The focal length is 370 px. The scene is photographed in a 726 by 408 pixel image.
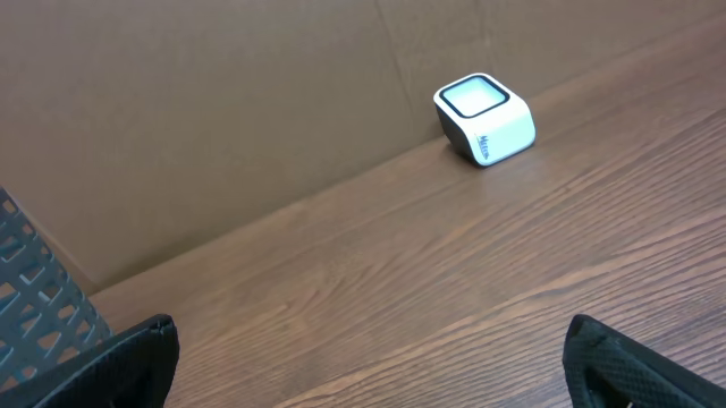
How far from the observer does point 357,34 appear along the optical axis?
1.820 ft

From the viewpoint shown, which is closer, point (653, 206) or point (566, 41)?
point (653, 206)

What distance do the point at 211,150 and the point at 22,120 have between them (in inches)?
10.49

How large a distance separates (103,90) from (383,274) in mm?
496

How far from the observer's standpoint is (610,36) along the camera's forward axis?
0.62 m

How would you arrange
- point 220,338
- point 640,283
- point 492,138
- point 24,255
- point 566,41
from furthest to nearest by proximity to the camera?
point 566,41, point 492,138, point 220,338, point 24,255, point 640,283

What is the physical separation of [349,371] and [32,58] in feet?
1.98

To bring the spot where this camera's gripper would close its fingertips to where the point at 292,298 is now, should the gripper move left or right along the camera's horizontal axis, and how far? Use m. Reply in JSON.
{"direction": "left", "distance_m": 0.081}

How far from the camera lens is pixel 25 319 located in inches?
11.08

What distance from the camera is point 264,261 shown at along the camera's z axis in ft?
1.66

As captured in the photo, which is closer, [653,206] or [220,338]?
[653,206]

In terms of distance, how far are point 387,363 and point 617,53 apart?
0.67 meters

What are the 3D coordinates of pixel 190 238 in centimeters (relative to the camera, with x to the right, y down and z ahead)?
(-31.8, 6.1, 66.4)

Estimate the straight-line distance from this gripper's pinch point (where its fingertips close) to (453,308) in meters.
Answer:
0.24

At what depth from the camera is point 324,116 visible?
60.3cm

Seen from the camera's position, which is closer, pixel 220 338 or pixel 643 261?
pixel 643 261

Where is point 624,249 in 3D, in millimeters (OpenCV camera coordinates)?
(210, 36, 296)

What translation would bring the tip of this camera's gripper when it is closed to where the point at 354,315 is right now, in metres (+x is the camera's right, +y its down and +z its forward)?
(-0.010, 0.072, 0.256)

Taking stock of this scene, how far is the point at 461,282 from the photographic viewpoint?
334 mm

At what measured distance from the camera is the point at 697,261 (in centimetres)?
26.4

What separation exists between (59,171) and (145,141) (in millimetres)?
148

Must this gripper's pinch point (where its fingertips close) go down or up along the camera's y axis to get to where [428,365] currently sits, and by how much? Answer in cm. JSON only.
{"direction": "down", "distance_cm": 8.7}

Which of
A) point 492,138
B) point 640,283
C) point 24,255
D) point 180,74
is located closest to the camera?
point 640,283

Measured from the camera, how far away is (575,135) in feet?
1.55

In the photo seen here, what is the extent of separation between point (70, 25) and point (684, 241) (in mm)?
735

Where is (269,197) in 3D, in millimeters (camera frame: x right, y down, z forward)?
(-170, -13, 652)

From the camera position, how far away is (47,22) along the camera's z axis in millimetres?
492
